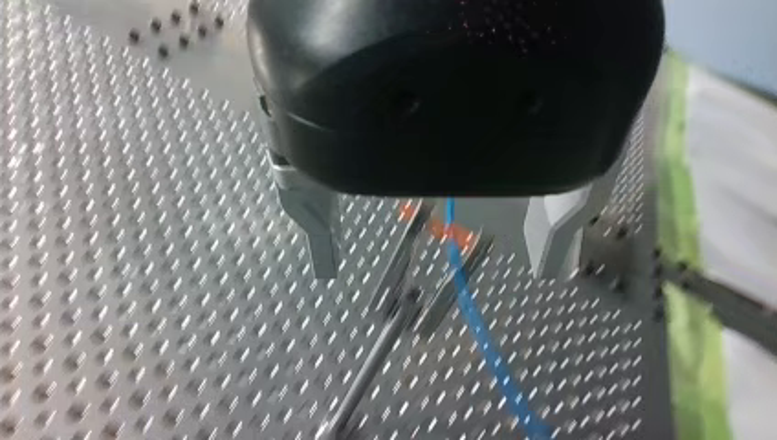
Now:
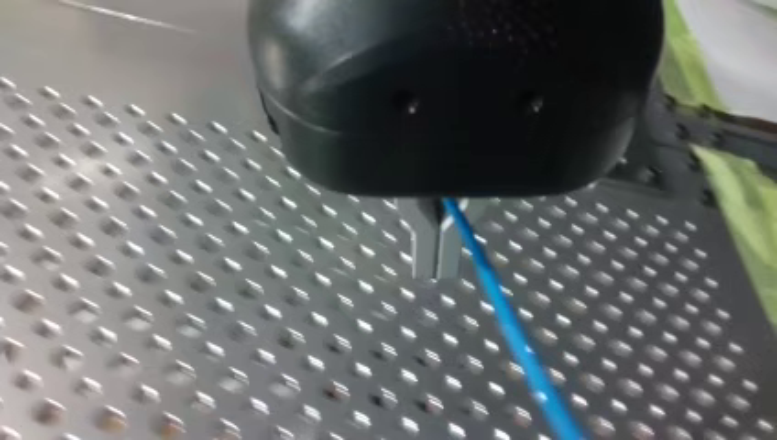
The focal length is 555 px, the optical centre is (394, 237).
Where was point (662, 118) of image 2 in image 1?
[646, 258]
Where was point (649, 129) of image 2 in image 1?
[630, 262]
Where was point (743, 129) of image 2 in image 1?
[710, 287]
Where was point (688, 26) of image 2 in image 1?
[694, 213]
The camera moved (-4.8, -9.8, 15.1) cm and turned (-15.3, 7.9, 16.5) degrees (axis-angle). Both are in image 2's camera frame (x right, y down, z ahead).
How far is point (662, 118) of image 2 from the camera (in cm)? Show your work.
Same point in image 1: (646, 258)
Lens distortion: small
Without the rotation = (646, 258) rotated by (15.3, -7.9, -16.5) degrees = (542, 50)
Parallax in x = 542 - 662 = -120 px
Pixels from centre = 542 - 394 = 148 px
Depth = (focal length × move right - pixels from centre × move ahead) / parallax = (555 × (-4.8) - 148 × 15.1) / (-120) = (-2664 - 2234.8) / (-120) = -4898.8 / (-120) = 40.8 cm
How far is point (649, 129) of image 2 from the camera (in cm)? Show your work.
Same point in image 1: (630, 262)
Lens distortion: small
Without the rotation = (630, 262) rotated by (15.3, -7.9, -16.5) degrees = (528, 58)
Parallax in x = 528 - 649 = -121 px
Pixels from centre = 528 - 394 = 134 px
Depth = (focal length × move right - pixels from centre × move ahead) / parallax = (555 × (-4.8) - 134 × 15.1) / (-121) = (-2664 - 2023.4) / (-121) = -4687.4 / (-121) = 38.7 cm
